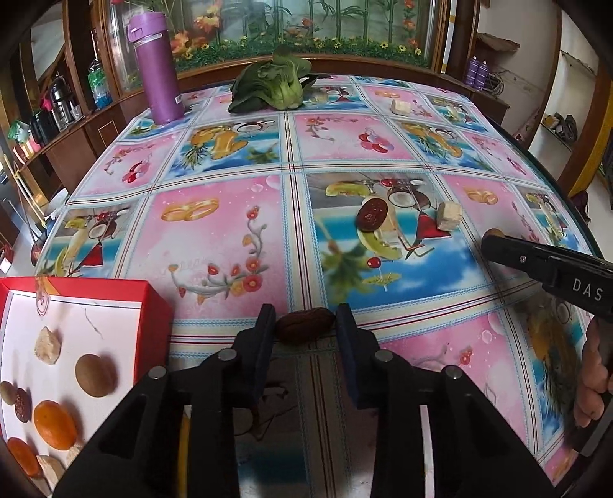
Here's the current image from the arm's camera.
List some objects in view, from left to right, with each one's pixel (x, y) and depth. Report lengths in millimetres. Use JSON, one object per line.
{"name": "green leafy vegetable", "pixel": [279, 83], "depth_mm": 261}
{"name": "brown round nut", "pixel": [299, 327], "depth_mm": 113}
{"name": "brown round nut", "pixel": [373, 213], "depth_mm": 158}
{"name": "white cube", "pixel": [399, 107], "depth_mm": 302}
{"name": "white cube", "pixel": [449, 215], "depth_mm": 152}

